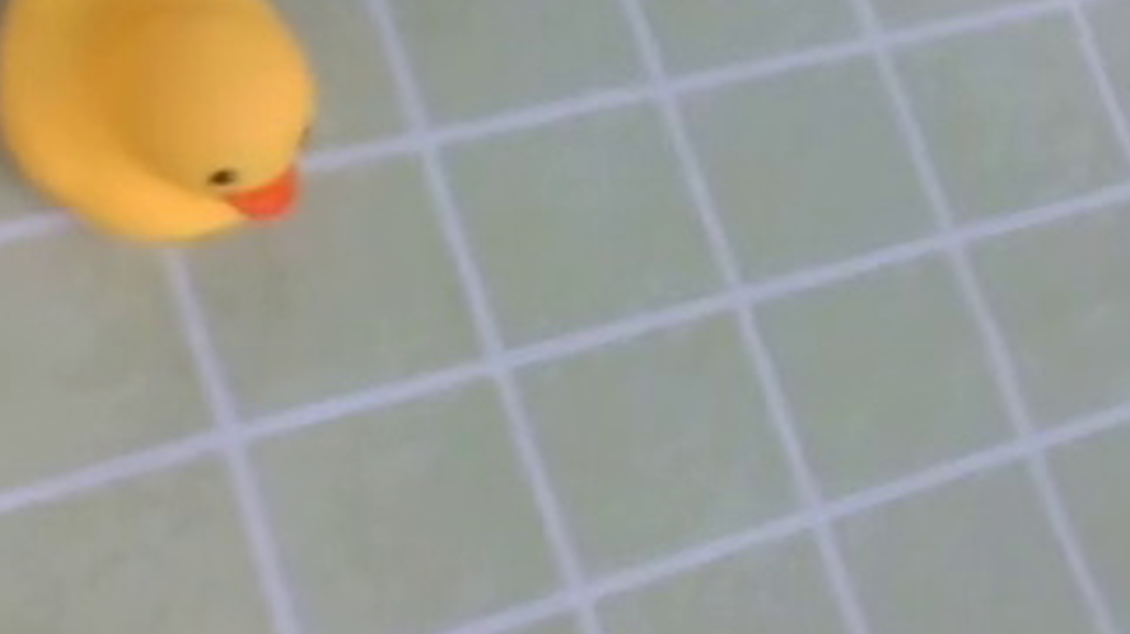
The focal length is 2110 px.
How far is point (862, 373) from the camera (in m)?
0.371
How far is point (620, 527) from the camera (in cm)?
34.4
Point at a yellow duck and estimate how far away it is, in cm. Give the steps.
Position in the image: (148, 89)
Edge pixels: (4, 12), (291, 165)
Size in the image = sqrt((291 - 4)^2 + (165 - 12)^2) = 325 px
True size: about 5.0 cm
Distance from the camera = focal length * true size / size in the image = 2110 * 5.0 / 325 = 32.5 cm
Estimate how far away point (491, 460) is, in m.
0.339
